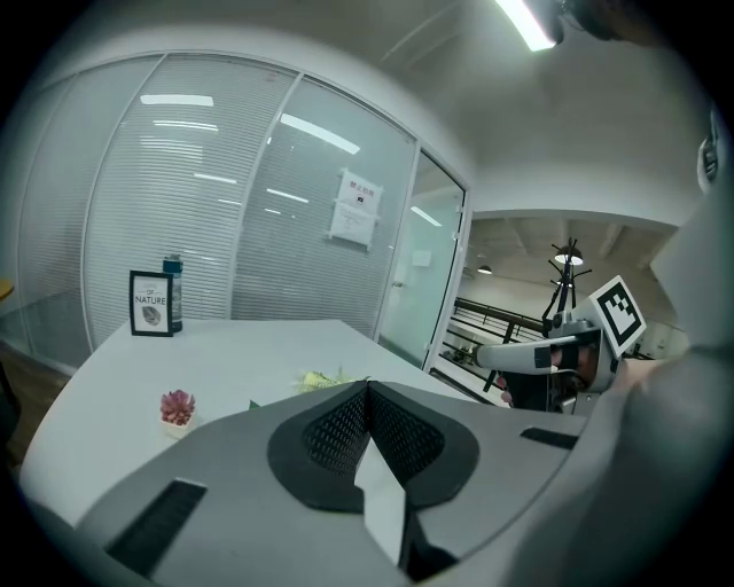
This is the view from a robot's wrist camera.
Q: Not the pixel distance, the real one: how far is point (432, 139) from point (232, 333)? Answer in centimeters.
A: ~227.6cm
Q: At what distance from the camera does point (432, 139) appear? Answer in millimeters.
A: ~1368mm
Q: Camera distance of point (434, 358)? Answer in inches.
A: ~77.8in
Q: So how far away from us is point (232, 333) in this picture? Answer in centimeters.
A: ~53.7cm
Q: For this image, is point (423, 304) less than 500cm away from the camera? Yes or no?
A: yes
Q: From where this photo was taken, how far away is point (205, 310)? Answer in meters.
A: ~0.760m
